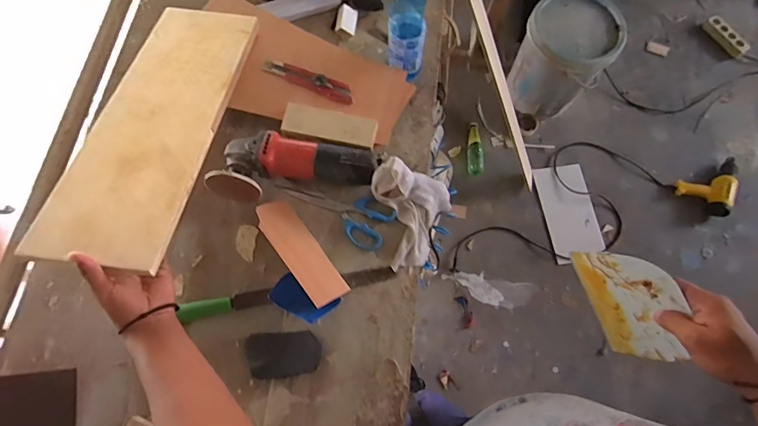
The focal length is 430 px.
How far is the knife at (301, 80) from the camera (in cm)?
72.5
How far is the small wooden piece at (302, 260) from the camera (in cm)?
65.8
